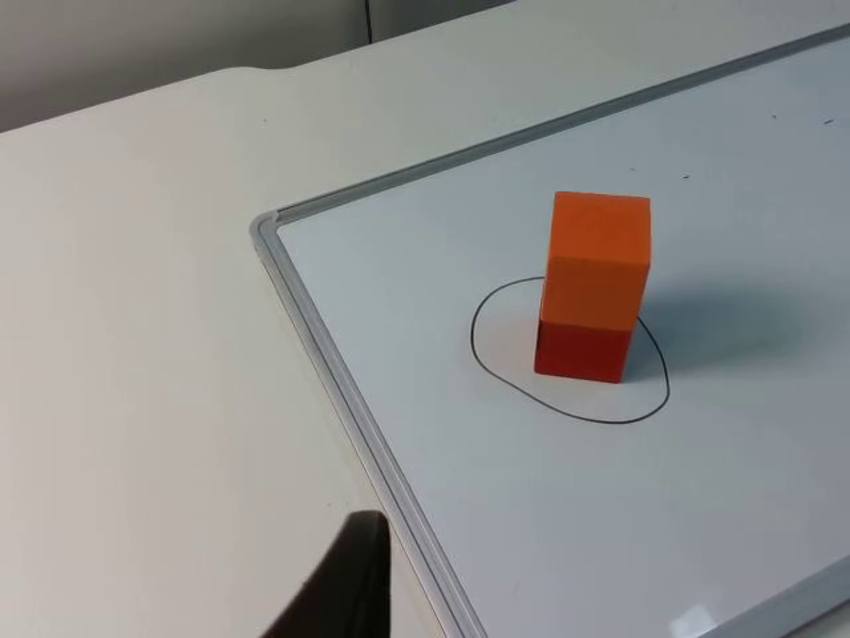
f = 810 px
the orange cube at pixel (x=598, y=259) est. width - 49 millimetres
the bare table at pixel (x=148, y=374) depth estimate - 501 millimetres
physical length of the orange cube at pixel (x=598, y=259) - 108 millimetres
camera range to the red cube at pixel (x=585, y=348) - 451 millimetres
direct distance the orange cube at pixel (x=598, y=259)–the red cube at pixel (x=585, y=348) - 69 millimetres
